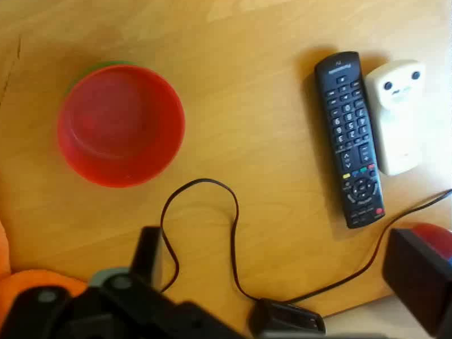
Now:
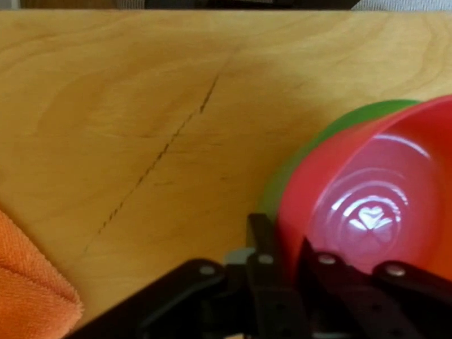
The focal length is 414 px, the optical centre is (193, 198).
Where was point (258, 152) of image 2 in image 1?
[58, 73]
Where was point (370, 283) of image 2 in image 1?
on the gripper
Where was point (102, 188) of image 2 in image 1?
out of view
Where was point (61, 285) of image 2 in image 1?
out of view
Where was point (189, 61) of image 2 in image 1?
[0, 31]
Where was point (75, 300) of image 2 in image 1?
out of view
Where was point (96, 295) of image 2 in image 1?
[0, 169]
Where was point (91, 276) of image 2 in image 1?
out of view
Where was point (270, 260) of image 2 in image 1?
on the gripper
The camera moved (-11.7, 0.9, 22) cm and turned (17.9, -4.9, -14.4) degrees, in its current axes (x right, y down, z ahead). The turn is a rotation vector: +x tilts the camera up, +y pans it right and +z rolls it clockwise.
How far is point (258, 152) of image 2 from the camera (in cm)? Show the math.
In image 1: (58, 73)
Lens distortion: small
With the camera's turn undone = (58, 73) rotated by (-17.9, 4.9, 14.4) degrees = (119, 183)
Parallax in x = 119 - 258 = -139 px
Pixels from centre = 119 - 193 = -74 px
Depth = (focal length * move right - pixels from centre * move ahead) / parallax = (414 * (-11.7) - (-74) * 22) / (-139) = (-4843.8 - (-1628)) / (-139) = -3215.8 / (-139) = 23.1 cm
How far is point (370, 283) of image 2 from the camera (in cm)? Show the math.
In image 1: it moves with the camera, so can't triangulate
Depth by eye ≈ 11.9 cm
